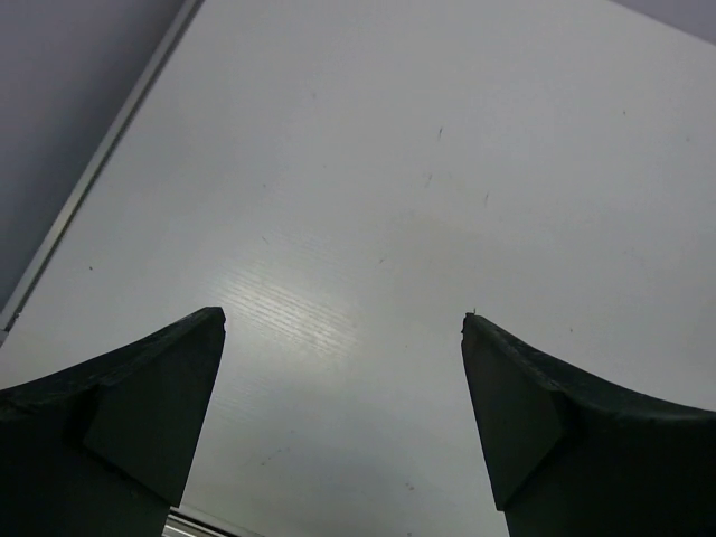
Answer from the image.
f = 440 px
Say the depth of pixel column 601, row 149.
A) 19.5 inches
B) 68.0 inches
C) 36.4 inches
A
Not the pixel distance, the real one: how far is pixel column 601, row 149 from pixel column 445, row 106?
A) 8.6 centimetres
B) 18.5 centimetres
B
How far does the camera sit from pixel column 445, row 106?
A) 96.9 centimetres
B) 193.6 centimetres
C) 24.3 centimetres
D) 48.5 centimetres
D
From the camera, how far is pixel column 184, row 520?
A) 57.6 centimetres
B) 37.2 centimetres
B
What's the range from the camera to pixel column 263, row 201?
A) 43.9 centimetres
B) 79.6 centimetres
A
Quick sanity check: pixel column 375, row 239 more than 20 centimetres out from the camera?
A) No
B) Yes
B
